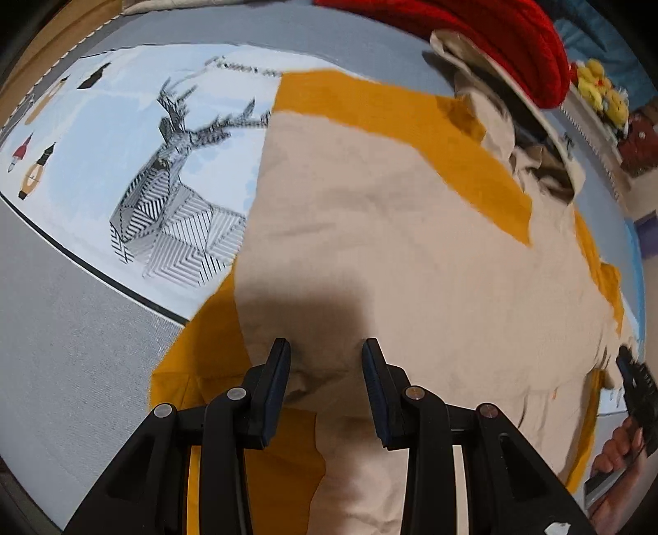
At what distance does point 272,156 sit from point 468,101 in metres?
0.209

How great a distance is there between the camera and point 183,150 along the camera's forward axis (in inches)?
6.43

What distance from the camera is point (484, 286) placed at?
0.176 metres

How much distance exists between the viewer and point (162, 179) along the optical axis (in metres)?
0.155

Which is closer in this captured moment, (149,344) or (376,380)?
(376,380)

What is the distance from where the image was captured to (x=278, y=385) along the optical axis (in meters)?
0.092

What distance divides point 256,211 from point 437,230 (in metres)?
0.125

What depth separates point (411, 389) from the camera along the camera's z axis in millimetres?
80

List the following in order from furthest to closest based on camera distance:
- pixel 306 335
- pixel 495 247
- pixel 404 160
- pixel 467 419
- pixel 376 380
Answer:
pixel 495 247, pixel 404 160, pixel 306 335, pixel 376 380, pixel 467 419

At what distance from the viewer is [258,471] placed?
4.72 inches

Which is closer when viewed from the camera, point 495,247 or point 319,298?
point 319,298

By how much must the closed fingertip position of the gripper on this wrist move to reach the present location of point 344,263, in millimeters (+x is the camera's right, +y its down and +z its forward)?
(10, -44, 8)

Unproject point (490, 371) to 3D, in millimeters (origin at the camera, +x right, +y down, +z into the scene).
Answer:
(132, 73, 165)

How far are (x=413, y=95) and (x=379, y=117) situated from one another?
0.111 m

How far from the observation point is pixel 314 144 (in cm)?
15.0

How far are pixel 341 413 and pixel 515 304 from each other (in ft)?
0.589

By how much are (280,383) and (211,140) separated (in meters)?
0.190

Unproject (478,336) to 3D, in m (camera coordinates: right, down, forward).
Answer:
(0.116, 0.043, 0.167)

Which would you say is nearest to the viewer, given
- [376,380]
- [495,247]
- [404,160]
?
[376,380]

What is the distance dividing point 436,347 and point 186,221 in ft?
0.627

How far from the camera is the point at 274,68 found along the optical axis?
7.99 inches

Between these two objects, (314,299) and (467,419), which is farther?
(314,299)

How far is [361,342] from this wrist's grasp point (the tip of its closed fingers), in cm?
1.9

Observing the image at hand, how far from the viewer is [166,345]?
0.133 meters

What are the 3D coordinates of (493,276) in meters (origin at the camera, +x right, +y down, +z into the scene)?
(0.140, -0.003, 0.180)

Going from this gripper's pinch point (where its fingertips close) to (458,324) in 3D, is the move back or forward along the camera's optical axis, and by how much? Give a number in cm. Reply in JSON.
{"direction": "forward", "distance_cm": 3.3}

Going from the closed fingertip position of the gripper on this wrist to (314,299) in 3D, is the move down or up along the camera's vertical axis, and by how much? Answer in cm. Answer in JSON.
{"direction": "up", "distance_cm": 2.5}
